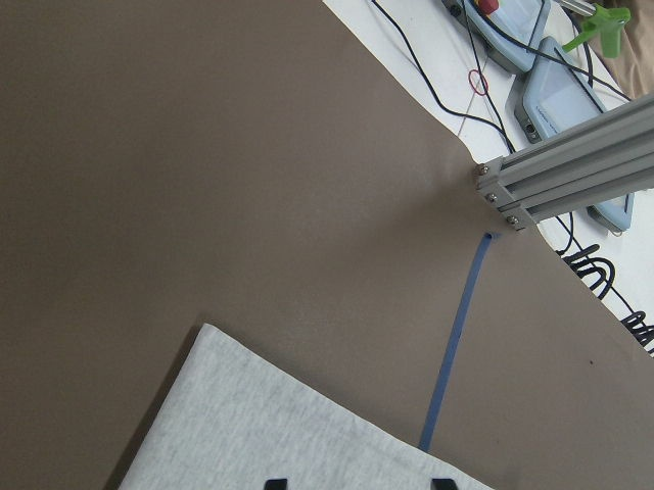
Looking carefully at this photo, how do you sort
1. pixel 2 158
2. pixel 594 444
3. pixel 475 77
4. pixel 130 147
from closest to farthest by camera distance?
pixel 2 158 < pixel 130 147 < pixel 594 444 < pixel 475 77

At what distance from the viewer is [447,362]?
35.7cm

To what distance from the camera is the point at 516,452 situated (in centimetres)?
37.8

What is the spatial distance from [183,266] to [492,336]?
0.264 metres

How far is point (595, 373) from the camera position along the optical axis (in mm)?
477

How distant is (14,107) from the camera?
0.229 metres

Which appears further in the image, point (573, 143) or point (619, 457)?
point (619, 457)

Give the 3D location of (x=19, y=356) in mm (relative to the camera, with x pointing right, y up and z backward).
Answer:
(-134, -47, -206)

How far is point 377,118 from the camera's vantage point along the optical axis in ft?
1.247

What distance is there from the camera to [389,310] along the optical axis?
337 millimetres

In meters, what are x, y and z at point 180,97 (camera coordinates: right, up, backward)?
(-0.088, 0.090, -0.283)

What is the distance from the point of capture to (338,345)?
0.304 meters

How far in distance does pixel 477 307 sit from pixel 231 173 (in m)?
0.232

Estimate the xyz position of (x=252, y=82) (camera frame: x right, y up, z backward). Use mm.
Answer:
(-50, 111, -317)

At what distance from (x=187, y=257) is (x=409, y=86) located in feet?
1.412

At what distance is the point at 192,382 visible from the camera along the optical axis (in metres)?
0.244

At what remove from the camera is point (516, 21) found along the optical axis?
73.5 centimetres

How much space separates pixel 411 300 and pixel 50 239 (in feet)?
0.771

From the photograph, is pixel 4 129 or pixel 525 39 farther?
pixel 525 39

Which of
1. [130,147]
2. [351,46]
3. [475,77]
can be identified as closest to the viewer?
[130,147]

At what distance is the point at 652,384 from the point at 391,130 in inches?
17.32

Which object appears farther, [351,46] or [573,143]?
[351,46]

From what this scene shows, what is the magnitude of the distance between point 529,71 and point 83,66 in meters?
0.696
